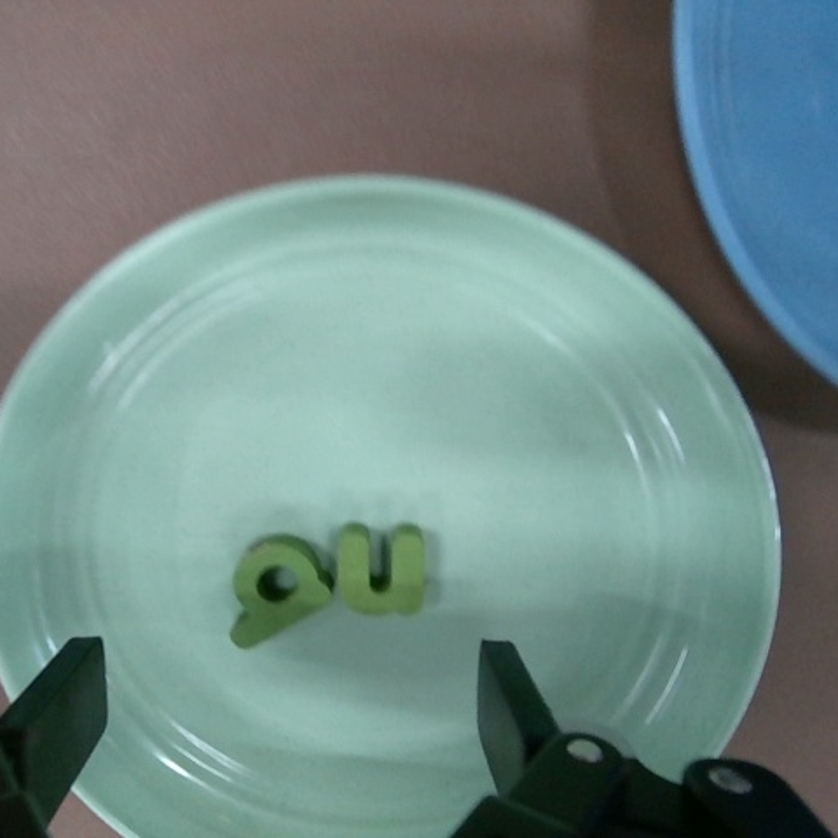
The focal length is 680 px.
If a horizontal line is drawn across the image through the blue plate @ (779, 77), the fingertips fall below it.
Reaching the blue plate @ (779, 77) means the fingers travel 0.112 m right, 0.143 m up and 0.002 m forward.
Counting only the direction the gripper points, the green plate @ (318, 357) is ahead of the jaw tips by 0.019 m.
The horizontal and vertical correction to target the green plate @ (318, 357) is 0.006 m right and 0.079 m up.
